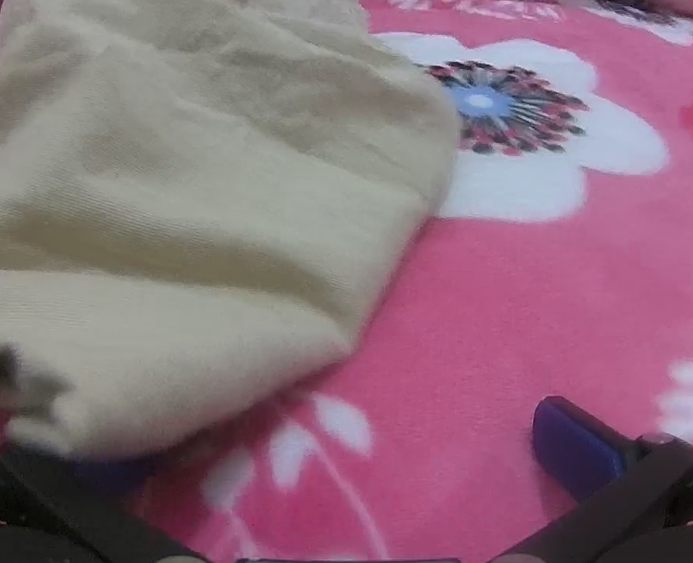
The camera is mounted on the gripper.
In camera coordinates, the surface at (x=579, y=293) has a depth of 7.9 inches.
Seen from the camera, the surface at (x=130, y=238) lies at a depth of 6.0 inches.
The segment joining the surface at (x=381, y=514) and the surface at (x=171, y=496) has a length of 2.0 inches.
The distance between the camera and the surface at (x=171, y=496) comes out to 5.2 inches.
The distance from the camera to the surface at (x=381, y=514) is 5.2 inches.
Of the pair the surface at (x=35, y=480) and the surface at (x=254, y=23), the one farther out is the surface at (x=254, y=23).
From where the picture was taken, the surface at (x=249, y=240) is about 6.5 inches away.
